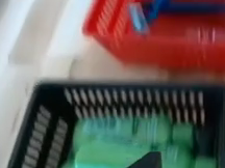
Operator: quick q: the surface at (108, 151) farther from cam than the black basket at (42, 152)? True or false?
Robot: false
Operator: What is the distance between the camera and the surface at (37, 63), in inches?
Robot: 15.0in
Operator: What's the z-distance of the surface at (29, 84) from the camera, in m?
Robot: 0.370m
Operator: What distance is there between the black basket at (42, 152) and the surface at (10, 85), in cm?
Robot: 11.3cm
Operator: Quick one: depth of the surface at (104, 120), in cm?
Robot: 28.8cm
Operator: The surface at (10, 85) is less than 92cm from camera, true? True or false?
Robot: true
